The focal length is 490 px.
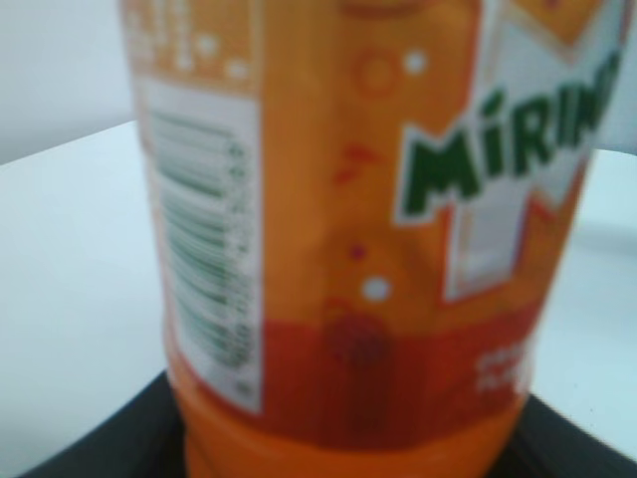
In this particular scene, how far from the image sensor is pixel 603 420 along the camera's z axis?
0.177 metres

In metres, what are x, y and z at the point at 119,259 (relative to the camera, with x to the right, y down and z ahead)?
(-0.121, 0.021, 0.294)

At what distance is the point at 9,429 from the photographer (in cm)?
18.8

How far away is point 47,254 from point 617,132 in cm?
51.6

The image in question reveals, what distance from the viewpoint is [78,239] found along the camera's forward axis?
30.4 cm

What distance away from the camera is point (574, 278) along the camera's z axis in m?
0.261

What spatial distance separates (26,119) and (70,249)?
0.833 ft

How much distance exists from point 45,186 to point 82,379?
0.189 meters

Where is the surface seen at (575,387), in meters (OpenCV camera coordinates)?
(0.097, 0.062, 0.189)

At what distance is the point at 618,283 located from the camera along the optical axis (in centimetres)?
26.6

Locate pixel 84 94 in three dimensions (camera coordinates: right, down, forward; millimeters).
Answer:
(-247, -136, 514)

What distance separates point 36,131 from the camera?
1.588 ft

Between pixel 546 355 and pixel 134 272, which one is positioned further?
pixel 134 272

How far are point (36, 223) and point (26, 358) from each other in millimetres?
120

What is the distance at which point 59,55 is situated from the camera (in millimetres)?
486

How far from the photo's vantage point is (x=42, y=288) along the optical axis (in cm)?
26.1

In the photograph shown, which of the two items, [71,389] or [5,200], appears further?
[5,200]

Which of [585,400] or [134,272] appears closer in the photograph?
[585,400]

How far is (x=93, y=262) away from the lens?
0.288 metres

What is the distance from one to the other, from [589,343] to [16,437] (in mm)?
236
